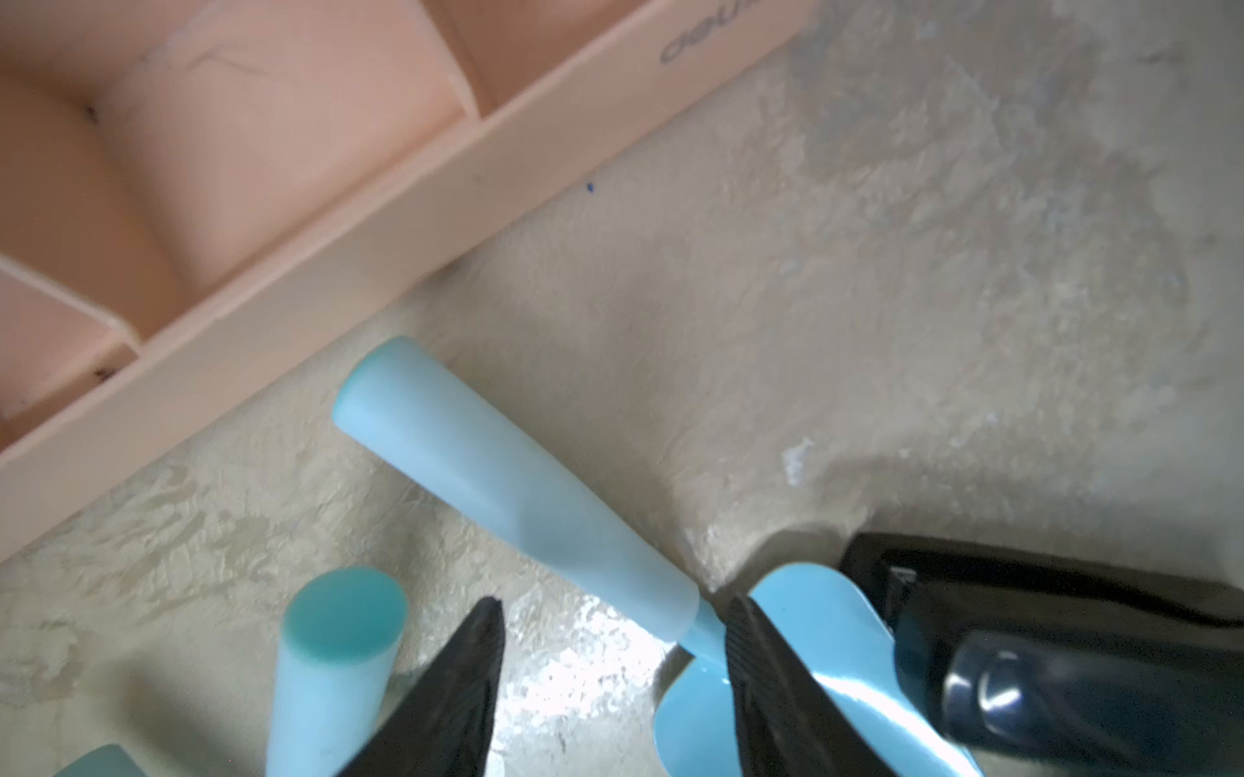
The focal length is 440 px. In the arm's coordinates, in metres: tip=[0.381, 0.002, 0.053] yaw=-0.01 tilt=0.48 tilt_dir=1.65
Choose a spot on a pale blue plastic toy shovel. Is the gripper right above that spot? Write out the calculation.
Pale blue plastic toy shovel: pixel (408, 408)
Where the gripper would land: (620, 596)
Offset right in the image ~ -0.048 m
Offset up in the image ~ 0.045 m
Image right, in the arm's axes = (cos(yaw), sin(yaw)) = (cos(-0.01), sin(-0.01)) = (1.000, -0.010)
Image up, in the arm's axes = (-sin(yaw), cos(yaw)) = (0.010, 1.000)
Move = offset right * image right + offset up * image up = -0.048 * (1.000, -0.010) + 0.045 * (0.010, 1.000) = (-0.048, 0.045) m
Target = tip + move = (0.381, 0.002) + (-0.048, 0.045) = (0.333, 0.047) m
Length of the move = sqrt((-0.048)**2 + 0.045**2) = 0.066 m
Lined up (within 0.02 m)? 0.066 >= 0.02, so no
